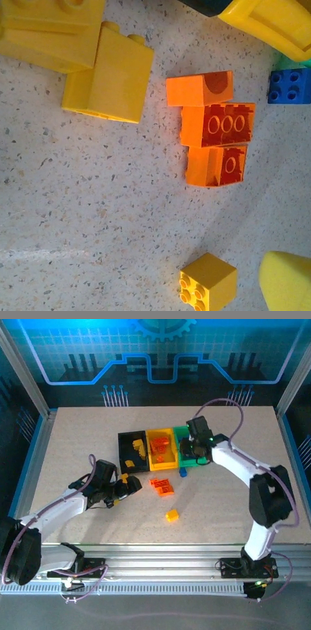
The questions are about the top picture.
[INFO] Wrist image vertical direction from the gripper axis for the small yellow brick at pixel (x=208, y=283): Down.
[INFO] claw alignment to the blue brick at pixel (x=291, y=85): 152mm to the right; 27mm up.
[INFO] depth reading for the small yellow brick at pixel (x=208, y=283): 222mm.
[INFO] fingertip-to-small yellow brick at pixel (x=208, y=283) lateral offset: 69mm to the right.
